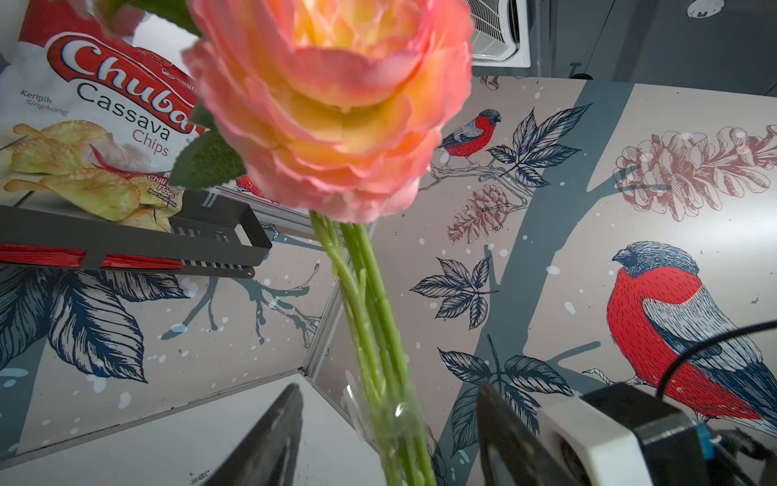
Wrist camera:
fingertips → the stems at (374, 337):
0.7 in.
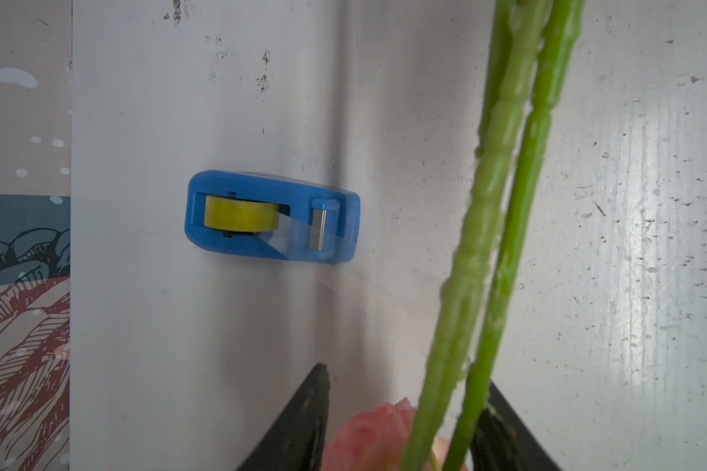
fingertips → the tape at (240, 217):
5.4 in.
